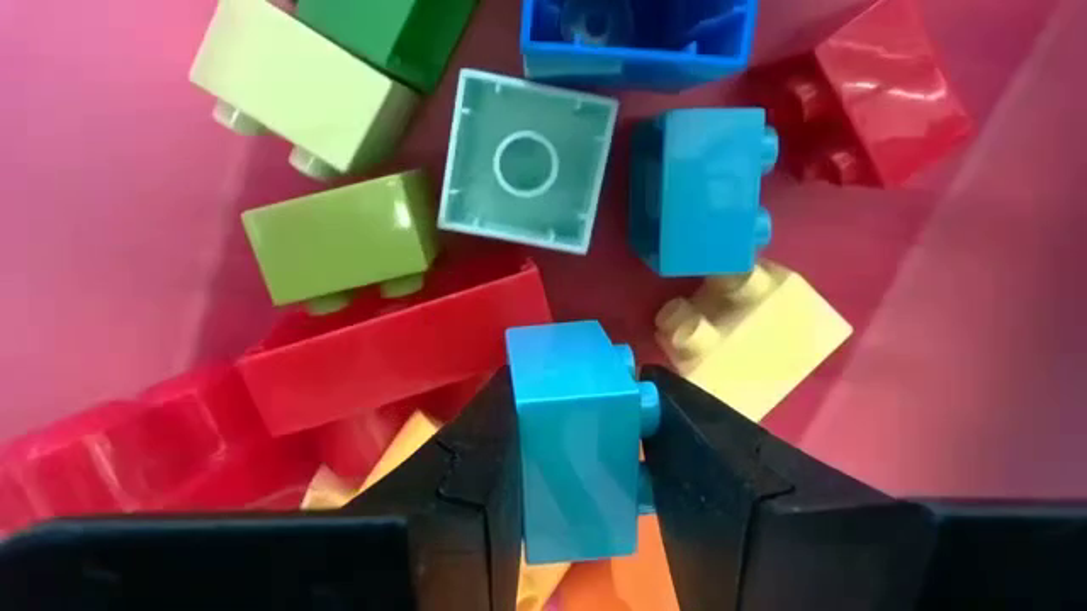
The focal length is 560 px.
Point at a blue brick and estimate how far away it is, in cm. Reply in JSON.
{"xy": [574, 431], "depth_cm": 8.3}
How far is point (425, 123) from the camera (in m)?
0.12
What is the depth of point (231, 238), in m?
0.13
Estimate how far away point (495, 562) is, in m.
0.07
